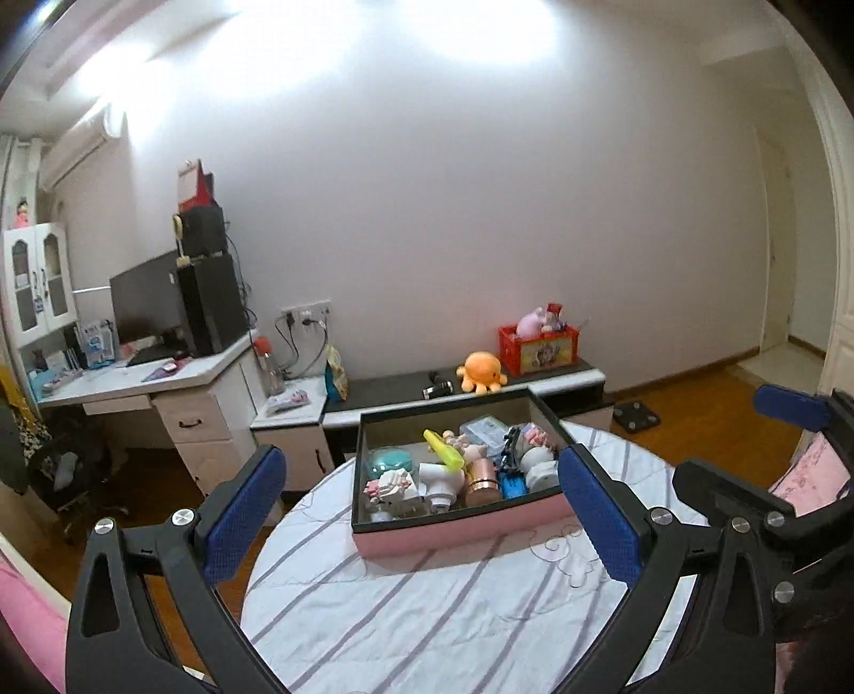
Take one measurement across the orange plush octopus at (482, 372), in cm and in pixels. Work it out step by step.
True size ≈ 16.3 cm
Endpoints: (462, 380), (501, 366)
Apparent size = √((501 − 462)² + (380 − 366)²) = 41 px
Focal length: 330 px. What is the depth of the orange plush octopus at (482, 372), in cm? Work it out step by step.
Depth = focal length × true size / apparent size = 330 × 16.3 / 41 = 131.2 cm
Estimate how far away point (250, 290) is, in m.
1.35
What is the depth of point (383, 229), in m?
1.33
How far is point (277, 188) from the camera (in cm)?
121.6
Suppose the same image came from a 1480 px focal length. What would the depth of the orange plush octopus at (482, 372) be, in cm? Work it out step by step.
Depth = focal length × true size / apparent size = 1480 × 16.3 / 41 = 588.4 cm
